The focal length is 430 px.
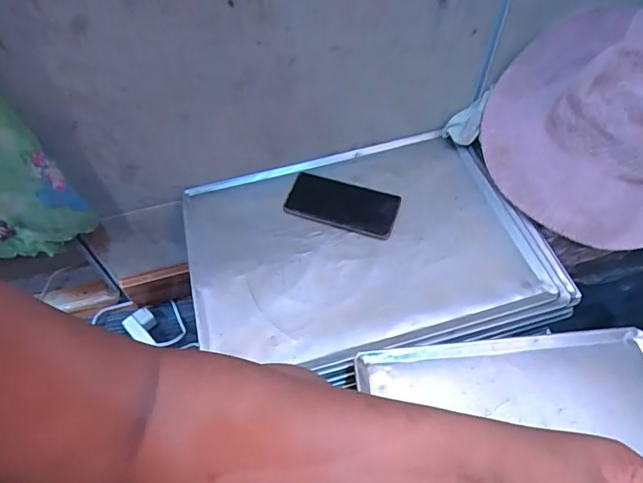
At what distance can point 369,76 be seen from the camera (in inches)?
23.60

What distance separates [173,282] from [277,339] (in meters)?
0.38

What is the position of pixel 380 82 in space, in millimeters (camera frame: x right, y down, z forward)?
(83, -224, 608)

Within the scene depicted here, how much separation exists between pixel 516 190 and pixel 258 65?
1.280 feet

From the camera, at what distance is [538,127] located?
0.61m

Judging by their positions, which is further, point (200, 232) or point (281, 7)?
point (200, 232)

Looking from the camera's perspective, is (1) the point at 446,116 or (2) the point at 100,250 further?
(2) the point at 100,250

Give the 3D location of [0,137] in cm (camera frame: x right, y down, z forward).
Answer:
(-36.0, -11.7, 48.5)

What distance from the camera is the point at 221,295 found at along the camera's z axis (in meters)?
0.56

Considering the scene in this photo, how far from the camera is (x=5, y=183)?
51.6 cm

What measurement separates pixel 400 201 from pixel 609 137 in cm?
26.9

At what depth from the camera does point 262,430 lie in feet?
0.86

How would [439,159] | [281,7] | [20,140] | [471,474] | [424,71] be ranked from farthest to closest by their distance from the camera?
[439,159], [424,71], [20,140], [281,7], [471,474]

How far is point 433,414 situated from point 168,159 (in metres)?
0.54

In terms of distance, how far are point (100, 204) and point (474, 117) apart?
0.58 m

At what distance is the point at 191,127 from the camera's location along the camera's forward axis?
2.048 ft

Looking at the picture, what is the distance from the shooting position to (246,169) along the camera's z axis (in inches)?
26.98

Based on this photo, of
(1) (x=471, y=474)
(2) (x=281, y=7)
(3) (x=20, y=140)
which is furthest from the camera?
(3) (x=20, y=140)

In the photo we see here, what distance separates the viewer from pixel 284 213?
0.63 metres

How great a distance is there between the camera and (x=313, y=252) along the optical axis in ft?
1.96

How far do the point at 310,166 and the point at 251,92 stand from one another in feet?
0.49

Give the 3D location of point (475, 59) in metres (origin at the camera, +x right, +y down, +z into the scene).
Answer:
(0.211, -0.249, 0.592)

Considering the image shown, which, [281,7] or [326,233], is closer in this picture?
[281,7]
